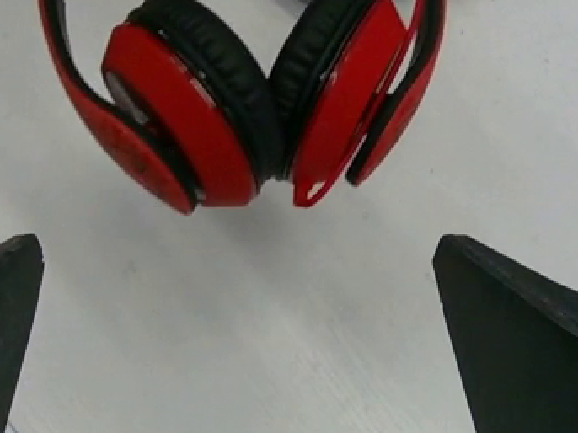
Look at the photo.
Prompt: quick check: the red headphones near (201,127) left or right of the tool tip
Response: Left.

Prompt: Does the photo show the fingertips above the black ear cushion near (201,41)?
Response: Nope.

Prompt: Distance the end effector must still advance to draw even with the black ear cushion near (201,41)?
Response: 10.2 cm.

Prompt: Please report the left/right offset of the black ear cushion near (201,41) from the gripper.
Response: Left: 1.3 cm.

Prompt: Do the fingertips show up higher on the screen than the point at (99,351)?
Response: Yep.

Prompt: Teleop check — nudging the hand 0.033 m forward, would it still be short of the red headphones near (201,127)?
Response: Yep.

